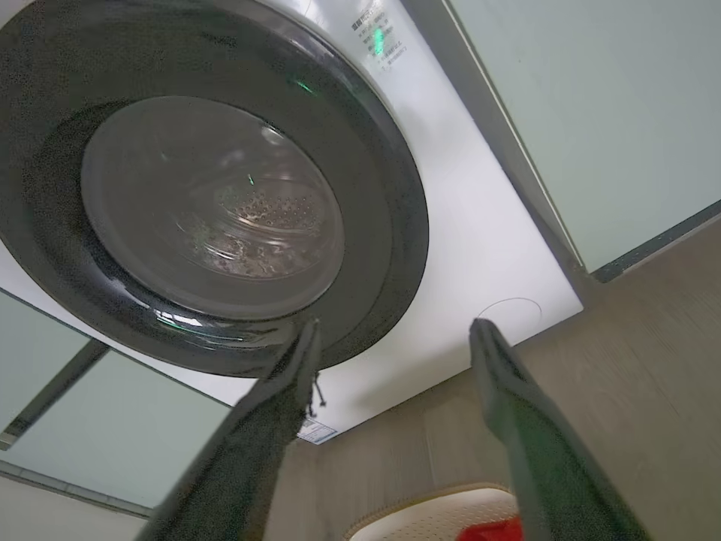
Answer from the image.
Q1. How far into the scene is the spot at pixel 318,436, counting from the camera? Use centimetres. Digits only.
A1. 77.7

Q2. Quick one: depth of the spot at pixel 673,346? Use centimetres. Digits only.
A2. 46.8

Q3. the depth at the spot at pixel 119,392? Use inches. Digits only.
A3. 27.3

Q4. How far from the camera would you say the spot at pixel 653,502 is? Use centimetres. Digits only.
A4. 38.8

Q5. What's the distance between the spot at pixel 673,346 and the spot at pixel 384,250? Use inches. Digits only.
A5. 16.5

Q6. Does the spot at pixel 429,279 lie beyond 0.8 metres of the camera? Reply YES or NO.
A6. NO

